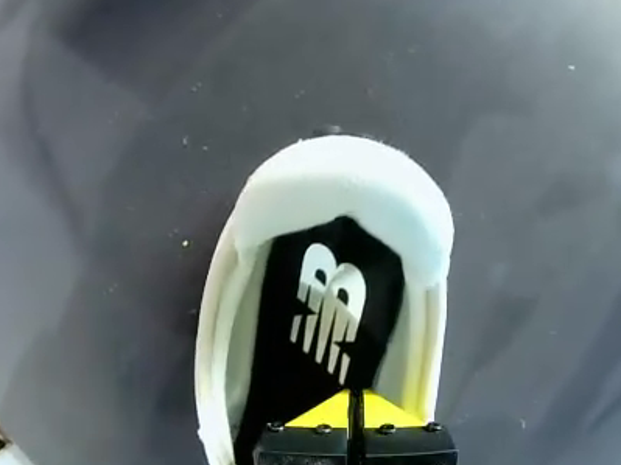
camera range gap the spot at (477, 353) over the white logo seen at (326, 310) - 0.040 metres
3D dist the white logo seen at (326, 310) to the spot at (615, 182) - 0.234 metres
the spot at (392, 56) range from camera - 0.173 metres
